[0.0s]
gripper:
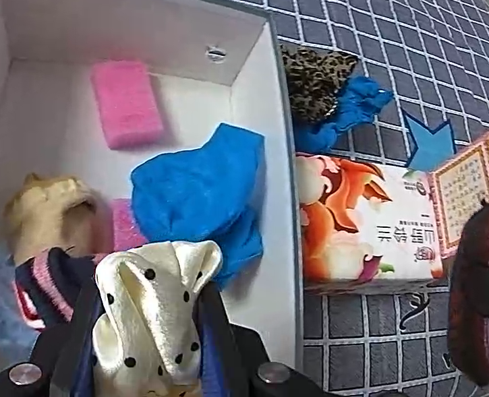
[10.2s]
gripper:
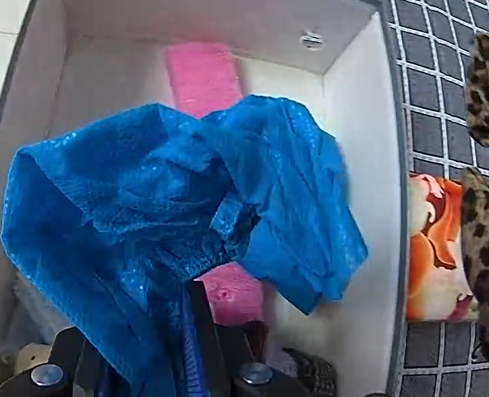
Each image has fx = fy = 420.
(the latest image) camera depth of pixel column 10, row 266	19.4 cm.
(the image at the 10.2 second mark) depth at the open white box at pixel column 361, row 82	25.4 cm.
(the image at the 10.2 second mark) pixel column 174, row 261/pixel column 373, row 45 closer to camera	Pixel column 174, row 261.
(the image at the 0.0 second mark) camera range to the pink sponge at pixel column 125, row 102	30.1 cm.
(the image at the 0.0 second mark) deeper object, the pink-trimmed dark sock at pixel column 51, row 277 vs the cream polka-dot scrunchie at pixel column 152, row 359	The pink-trimmed dark sock.
